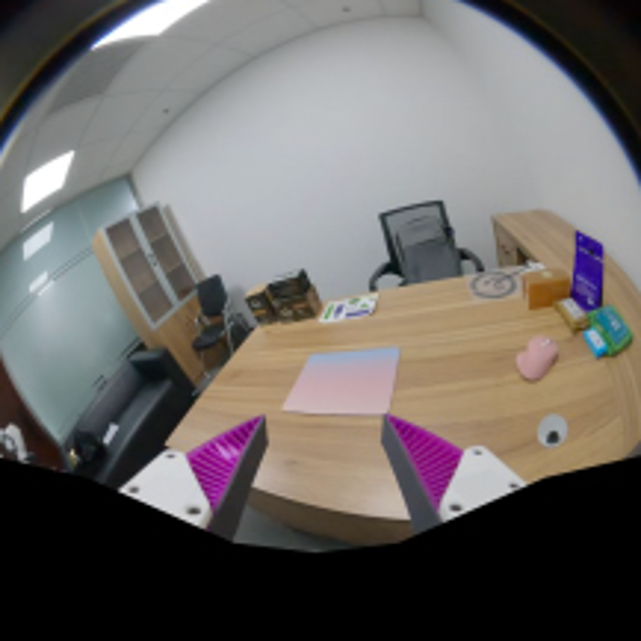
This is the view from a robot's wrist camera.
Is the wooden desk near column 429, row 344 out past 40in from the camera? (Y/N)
N
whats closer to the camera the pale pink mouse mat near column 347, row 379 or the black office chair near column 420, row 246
pale pink mouse mat
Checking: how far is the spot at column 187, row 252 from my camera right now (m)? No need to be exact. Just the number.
2.55
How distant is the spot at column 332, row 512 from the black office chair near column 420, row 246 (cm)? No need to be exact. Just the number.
131
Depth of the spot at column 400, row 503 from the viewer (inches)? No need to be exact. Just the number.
12
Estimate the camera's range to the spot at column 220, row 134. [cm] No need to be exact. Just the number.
177
